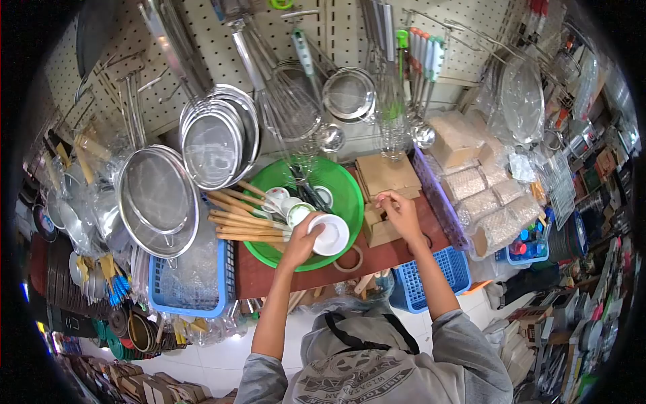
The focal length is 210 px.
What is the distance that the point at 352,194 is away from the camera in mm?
585

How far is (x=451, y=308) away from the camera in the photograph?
35.9 centimetres

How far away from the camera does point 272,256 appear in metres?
0.52

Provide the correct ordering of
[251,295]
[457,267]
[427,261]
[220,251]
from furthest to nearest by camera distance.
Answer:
[457,267], [251,295], [220,251], [427,261]

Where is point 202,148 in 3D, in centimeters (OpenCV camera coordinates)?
(-22.2, -9.5, 29.8)

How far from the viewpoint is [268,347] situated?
0.34 meters

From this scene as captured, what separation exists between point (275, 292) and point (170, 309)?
1.205ft

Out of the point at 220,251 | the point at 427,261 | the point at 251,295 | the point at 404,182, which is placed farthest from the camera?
the point at 404,182

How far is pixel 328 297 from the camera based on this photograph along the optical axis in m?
0.96

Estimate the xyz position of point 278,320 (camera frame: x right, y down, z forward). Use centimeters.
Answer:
(-10.7, 23.7, 36.2)

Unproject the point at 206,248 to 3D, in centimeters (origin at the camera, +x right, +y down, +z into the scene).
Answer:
(-42.9, 15.4, 60.6)

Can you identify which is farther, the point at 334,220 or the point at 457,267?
the point at 457,267

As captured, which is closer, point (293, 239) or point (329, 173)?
point (293, 239)

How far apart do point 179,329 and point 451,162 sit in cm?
137.1

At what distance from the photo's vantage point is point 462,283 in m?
0.94

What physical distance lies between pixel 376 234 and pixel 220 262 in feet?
1.43

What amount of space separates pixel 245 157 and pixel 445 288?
0.48 metres

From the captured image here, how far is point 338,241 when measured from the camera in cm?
44.8

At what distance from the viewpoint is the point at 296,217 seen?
0.59 metres

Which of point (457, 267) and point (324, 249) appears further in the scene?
point (457, 267)

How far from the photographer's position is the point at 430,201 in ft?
2.27

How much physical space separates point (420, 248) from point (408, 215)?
80 mm

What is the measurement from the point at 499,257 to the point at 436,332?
2.452 feet
